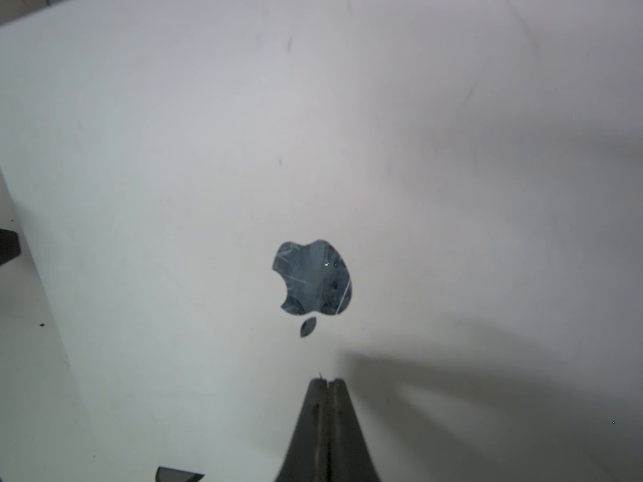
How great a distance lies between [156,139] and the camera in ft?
0.351

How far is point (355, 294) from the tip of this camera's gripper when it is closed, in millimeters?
34

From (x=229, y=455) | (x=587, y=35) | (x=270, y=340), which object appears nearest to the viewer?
(x=587, y=35)

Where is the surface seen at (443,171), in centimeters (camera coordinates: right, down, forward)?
(3.7, -2.0, 8.2)

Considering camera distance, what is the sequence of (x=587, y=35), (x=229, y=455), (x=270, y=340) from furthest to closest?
(x=229, y=455)
(x=270, y=340)
(x=587, y=35)

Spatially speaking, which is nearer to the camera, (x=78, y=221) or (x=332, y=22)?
(x=332, y=22)

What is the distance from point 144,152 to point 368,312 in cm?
10.8

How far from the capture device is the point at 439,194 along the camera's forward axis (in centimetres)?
8.4

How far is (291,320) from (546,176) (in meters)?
0.095

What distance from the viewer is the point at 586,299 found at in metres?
0.080

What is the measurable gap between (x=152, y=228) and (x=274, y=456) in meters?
0.115

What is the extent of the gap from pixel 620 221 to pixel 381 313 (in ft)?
0.233

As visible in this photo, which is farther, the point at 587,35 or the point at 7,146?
the point at 7,146

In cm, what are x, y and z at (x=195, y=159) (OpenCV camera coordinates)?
(-4.8, -2.9, 10.4)

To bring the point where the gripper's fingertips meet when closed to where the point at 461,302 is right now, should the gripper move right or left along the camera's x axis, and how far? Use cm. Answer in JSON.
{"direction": "right", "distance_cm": 4.6}

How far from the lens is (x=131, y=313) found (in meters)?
0.131

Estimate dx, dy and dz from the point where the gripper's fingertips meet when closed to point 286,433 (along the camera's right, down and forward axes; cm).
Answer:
(-1.7, 3.3, 3.0)

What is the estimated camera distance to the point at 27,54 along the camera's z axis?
0.110 metres

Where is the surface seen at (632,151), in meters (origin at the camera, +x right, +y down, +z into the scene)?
(0.081, -0.022, 0.070)

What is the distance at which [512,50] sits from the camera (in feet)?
0.248

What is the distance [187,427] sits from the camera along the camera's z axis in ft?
0.454

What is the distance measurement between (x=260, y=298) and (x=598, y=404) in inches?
4.75

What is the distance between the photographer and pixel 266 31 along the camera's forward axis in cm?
8.7

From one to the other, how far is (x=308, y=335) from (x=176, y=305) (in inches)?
2.47

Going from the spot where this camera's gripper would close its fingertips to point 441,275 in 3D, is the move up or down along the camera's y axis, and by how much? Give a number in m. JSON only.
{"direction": "up", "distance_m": 0.040}

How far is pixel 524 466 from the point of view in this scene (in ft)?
0.329
